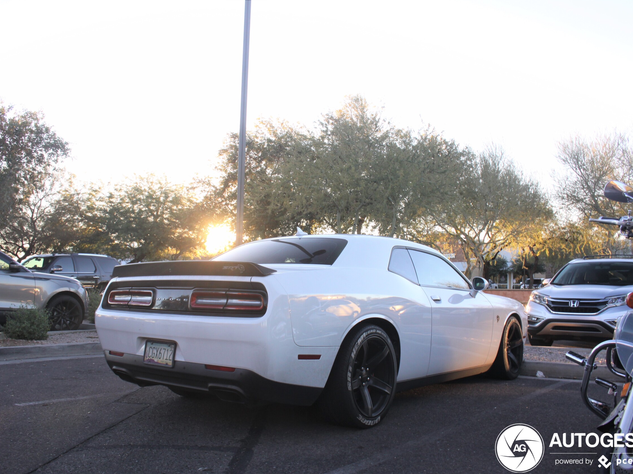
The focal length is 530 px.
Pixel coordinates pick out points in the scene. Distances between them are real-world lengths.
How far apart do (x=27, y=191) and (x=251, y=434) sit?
931 inches

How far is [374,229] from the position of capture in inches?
831

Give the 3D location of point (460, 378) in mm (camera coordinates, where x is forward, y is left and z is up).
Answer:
(5914, -1594, -1576)

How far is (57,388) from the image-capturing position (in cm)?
512

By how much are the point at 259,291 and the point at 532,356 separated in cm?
481

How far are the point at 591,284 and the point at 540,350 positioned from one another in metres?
2.49

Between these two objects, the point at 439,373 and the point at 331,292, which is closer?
the point at 331,292

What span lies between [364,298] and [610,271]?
7.31m

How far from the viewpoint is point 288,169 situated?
2032 cm

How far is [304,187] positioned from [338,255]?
611 inches

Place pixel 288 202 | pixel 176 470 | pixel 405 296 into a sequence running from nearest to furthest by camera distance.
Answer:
pixel 176 470 → pixel 405 296 → pixel 288 202

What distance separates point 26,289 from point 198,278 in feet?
21.8

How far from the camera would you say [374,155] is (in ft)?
65.6

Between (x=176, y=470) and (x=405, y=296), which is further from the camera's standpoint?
(x=405, y=296)

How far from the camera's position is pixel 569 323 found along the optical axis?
8.54 m

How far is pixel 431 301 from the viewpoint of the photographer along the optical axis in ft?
15.0

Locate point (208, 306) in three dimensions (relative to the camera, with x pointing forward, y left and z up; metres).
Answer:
(3.48, 0.70, -0.45)

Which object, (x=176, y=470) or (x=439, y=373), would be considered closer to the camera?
(x=176, y=470)

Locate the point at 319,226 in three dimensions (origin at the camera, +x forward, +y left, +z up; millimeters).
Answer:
(23312, -149, 462)

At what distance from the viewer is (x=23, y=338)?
756cm

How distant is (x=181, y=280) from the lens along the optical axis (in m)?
3.66

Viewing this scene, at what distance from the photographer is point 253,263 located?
3.45m

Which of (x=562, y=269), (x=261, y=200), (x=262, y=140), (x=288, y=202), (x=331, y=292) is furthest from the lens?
(x=262, y=140)
